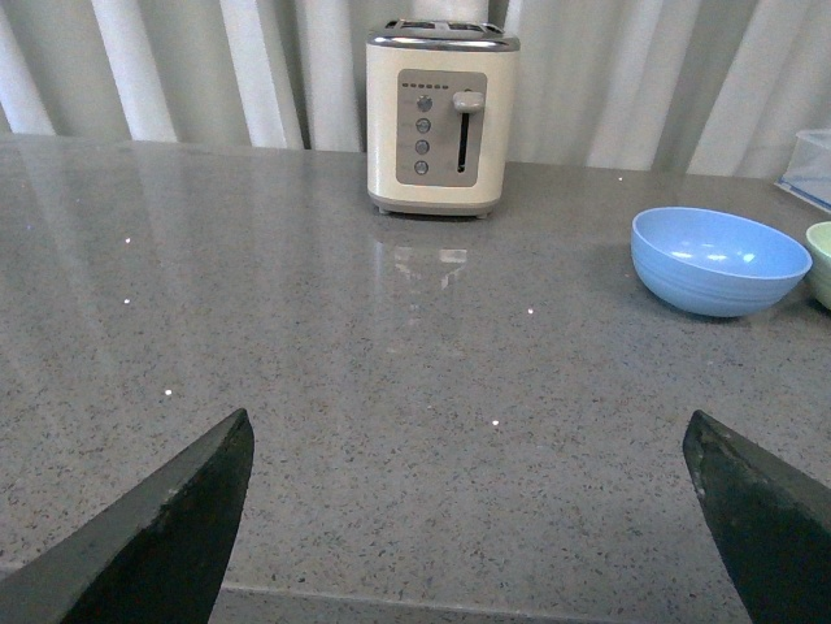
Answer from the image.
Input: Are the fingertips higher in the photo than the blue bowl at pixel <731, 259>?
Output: No.
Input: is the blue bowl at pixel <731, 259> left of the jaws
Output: No.
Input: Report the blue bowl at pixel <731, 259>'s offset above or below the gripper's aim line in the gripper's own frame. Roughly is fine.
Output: You'd move 11 cm down.
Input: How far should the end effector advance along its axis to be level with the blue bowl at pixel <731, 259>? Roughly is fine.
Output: About 34 cm, forward only.
